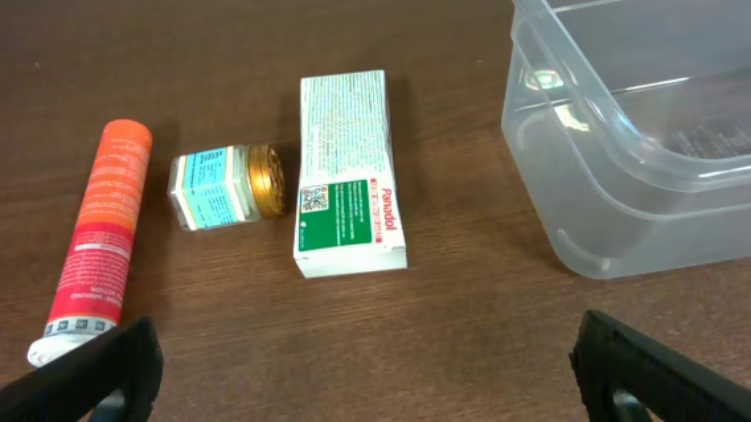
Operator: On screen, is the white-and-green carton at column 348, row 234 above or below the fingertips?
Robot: above
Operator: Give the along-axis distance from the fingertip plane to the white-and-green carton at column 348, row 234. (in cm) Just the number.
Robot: 9.7
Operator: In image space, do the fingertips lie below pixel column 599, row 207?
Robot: yes
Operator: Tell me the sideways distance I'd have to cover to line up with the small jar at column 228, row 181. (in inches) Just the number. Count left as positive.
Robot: 2.8
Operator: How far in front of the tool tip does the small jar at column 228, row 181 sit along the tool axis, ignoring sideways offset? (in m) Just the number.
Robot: 0.120
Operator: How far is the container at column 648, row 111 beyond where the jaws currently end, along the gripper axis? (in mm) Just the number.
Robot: 180
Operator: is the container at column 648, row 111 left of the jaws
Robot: no
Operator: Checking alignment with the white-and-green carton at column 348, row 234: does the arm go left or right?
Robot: left
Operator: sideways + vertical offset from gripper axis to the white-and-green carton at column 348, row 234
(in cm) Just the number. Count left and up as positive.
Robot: (1.1, -3.6)
